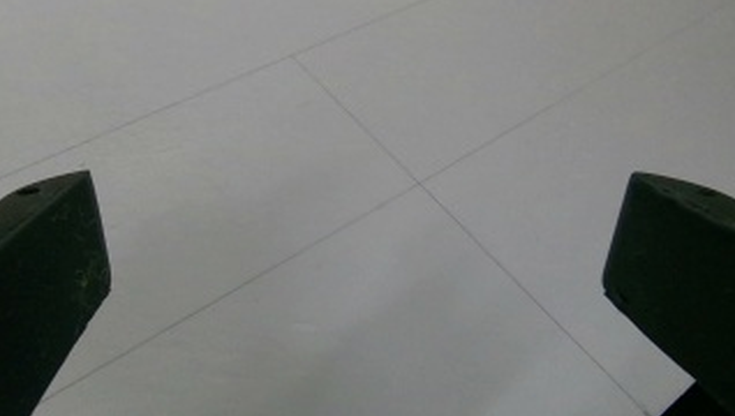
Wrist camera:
So how far away from us is point (368,42) in this picture, in centimeters?
Close to 25.0 centimeters.
So how far away from us is point (350,146) in this picture, in centimeters?
Close to 21.0 centimeters.
So how far away from us is point (125,273) in this picture, in centimeters?
Close to 16.6 centimeters.
So how far away from us is point (21,285) in this picture, in centimeters?
Close to 6.3 centimeters.
So how far away from us is point (613,361) in this picture, in centimeters?
Close to 16.6 centimeters.
So how far away from us is point (428,384) in this picture, in centimeters?
Close to 15.5 centimeters.
How far away from the viewer does point (500,308) sit, in centimeters?
17.3 centimeters, roughly.
